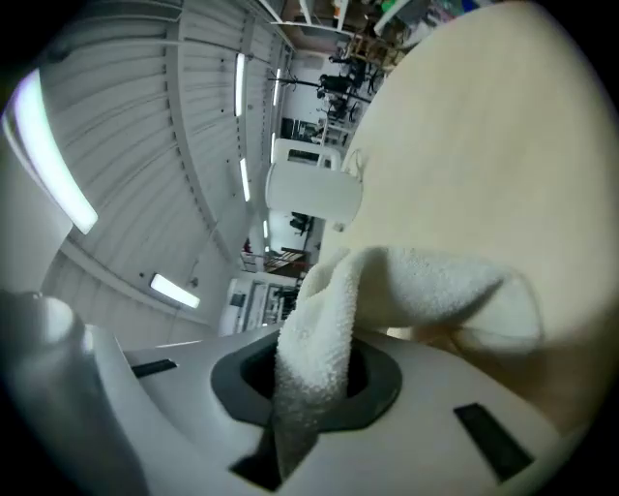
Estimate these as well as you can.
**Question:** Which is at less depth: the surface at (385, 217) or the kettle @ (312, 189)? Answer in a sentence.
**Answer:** In this photo, of the surface at (385, 217) and the kettle @ (312, 189), the one closer to the camera is the surface at (385, 217).

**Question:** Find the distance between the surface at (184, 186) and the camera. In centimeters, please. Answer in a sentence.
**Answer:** The camera sees the surface at (184, 186) at a depth of 171.7 centimeters.

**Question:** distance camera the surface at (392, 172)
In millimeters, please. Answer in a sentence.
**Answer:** The distance from the camera to the surface at (392, 172) is 220 millimeters.

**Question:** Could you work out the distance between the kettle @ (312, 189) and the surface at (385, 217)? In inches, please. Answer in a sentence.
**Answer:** The Euclidean distance from the kettle @ (312, 189) to the surface at (385, 217) measures 7.5 inches.

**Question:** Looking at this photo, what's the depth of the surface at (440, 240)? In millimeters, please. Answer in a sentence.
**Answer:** The surface at (440, 240) has a depth from the camera of 120 millimeters.

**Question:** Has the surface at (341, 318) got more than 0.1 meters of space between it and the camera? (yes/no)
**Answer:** No

